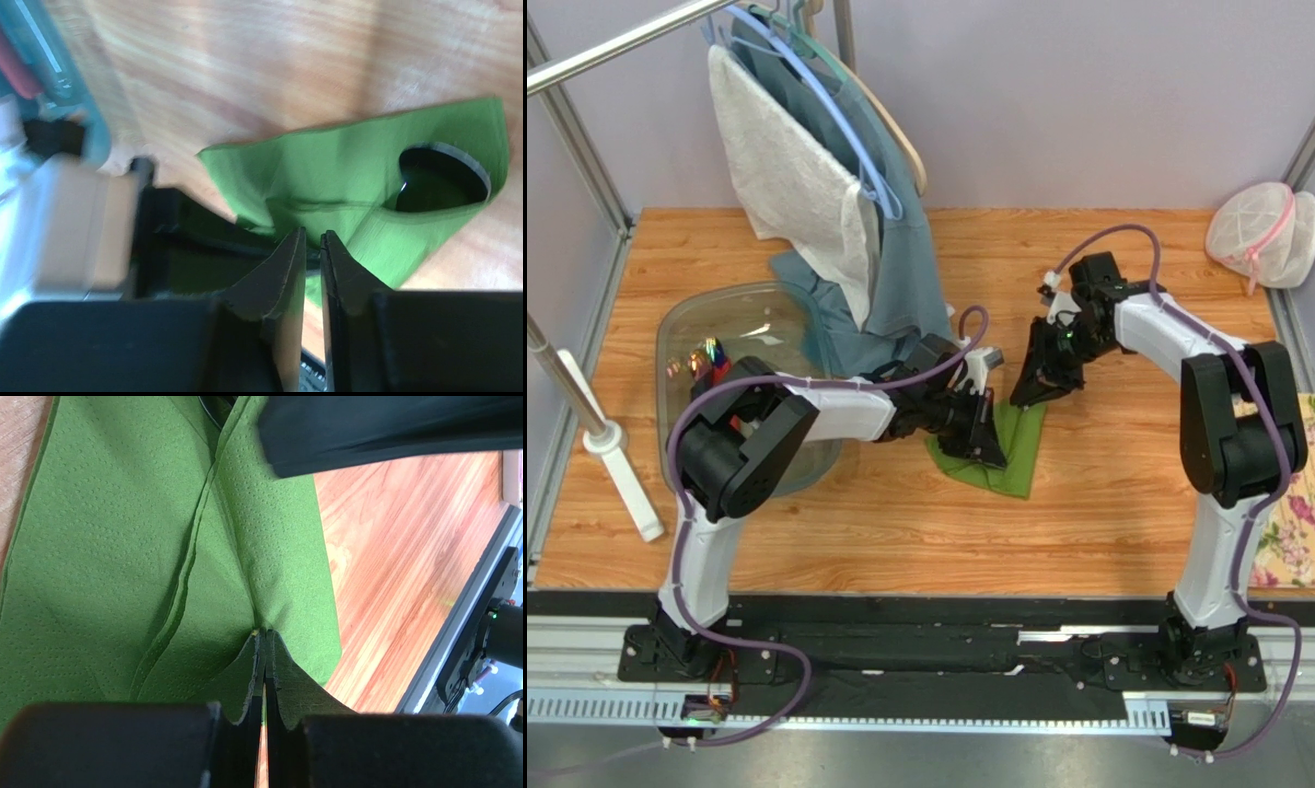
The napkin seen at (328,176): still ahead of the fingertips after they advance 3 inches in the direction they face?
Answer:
Nope
